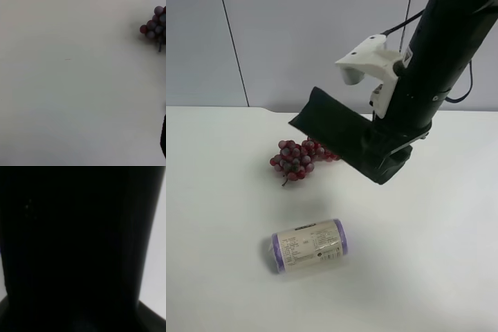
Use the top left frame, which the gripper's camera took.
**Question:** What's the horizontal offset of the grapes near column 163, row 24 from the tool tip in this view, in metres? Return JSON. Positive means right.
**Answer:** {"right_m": 0.197}

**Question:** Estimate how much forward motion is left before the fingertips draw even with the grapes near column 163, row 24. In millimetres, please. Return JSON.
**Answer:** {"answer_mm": 354}

